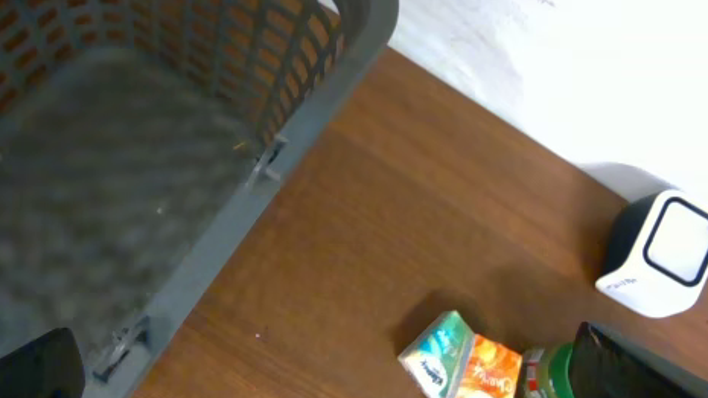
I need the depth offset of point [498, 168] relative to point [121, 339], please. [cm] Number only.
43.0
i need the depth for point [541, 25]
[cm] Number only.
51.8
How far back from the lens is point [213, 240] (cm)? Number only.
21.9
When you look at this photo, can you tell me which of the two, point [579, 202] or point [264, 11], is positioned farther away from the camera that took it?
point [579, 202]
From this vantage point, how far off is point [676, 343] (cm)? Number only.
60.7
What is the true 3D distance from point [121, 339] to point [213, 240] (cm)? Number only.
5.4
